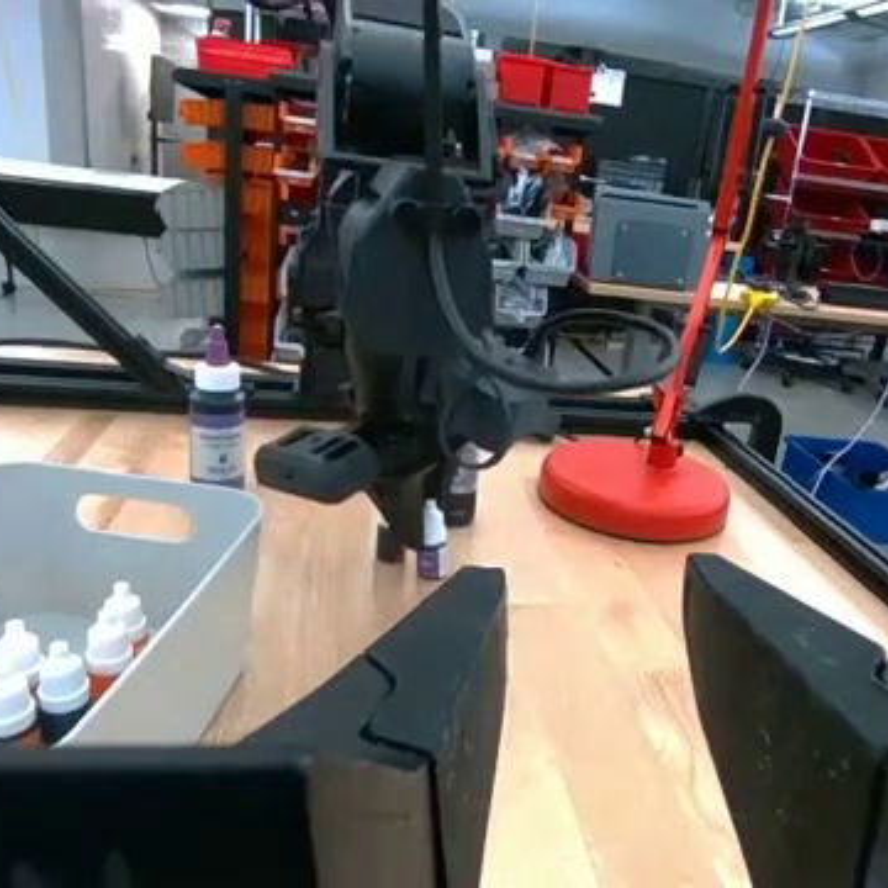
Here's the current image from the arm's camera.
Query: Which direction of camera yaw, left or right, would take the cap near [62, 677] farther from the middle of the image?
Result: right
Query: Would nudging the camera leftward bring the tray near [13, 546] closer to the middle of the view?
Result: yes
